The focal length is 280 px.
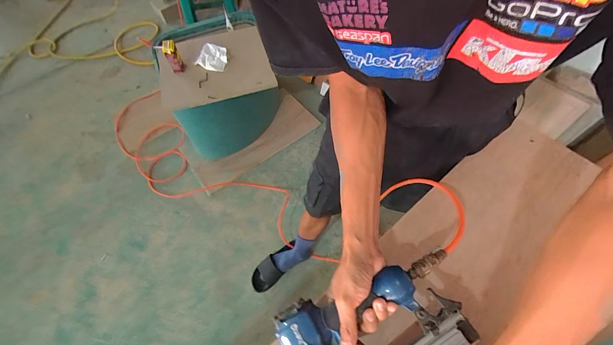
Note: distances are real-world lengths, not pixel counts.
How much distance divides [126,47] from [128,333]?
1545 millimetres

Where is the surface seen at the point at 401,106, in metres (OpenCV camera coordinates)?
(0.139, -0.097, 0.410)

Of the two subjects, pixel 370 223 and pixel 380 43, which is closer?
pixel 380 43

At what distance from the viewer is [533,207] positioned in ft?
1.637

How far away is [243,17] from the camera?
143.0cm

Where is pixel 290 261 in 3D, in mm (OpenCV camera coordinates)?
(-67, 381, 1197)

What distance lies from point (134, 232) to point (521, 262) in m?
1.510

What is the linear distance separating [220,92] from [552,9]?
44.34 inches

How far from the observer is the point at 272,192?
1.421m

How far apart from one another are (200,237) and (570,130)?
1.598 m

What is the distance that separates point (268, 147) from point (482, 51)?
132.0cm

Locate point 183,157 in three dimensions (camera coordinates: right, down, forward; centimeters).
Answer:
(-65.5, -8.2, 150.3)

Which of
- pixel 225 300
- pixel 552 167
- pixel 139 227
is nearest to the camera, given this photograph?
pixel 552 167

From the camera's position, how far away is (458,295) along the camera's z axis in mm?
436

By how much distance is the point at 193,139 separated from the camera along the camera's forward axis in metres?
1.409

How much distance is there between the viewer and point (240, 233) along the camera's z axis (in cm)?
132.2

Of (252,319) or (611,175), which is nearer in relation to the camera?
(611,175)

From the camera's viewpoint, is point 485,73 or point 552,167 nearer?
point 485,73

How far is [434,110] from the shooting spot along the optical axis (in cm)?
37.8

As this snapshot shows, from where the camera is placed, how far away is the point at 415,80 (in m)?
0.316

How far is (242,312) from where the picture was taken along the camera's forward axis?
1181 mm

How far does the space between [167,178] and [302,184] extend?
2.286ft

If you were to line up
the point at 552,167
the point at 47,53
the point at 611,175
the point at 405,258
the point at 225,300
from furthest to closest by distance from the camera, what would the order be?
the point at 47,53 > the point at 225,300 > the point at 552,167 > the point at 405,258 > the point at 611,175
